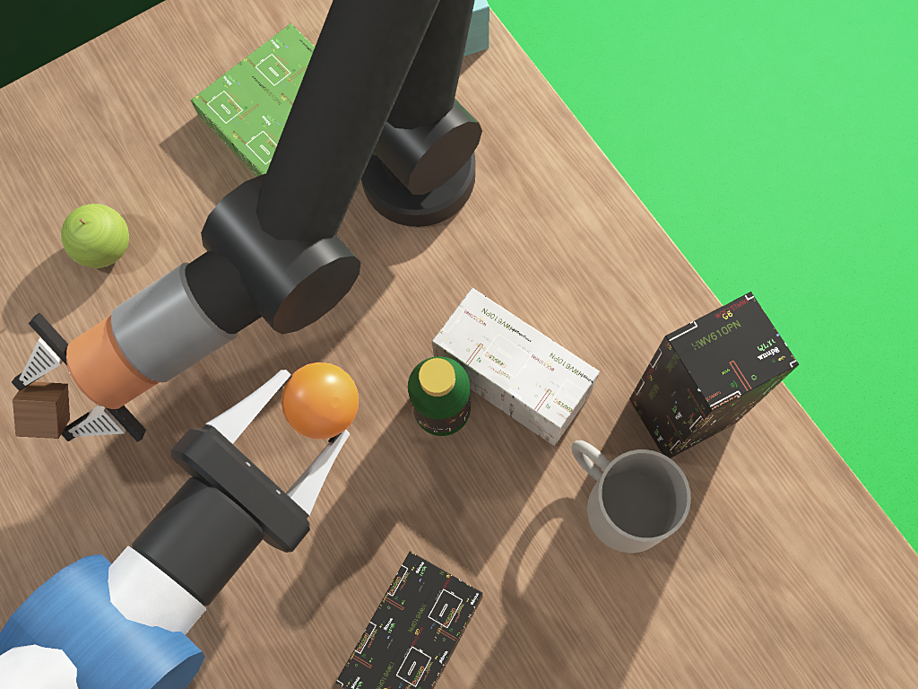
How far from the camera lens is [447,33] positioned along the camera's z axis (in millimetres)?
764

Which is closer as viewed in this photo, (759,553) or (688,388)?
(688,388)

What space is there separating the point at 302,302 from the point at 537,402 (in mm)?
222

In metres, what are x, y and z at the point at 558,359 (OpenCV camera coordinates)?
(0.087, 0.013, 0.870)

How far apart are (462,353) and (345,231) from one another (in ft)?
0.678

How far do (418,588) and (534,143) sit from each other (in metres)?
0.468

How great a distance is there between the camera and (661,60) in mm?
1983

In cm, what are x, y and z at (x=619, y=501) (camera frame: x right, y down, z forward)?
(14.6, 14.2, 90.2)

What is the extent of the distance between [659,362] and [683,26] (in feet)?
4.618

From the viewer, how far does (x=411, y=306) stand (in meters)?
0.968

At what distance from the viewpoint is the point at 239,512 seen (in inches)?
29.29

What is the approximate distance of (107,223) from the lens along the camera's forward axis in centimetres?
94.5

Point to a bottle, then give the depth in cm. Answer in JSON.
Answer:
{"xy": [439, 396], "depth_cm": 83.5}

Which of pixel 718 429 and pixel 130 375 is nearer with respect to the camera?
pixel 130 375

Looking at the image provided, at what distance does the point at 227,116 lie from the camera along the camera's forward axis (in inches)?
39.46

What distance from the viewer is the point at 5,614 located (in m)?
0.888

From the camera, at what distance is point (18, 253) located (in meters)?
0.994
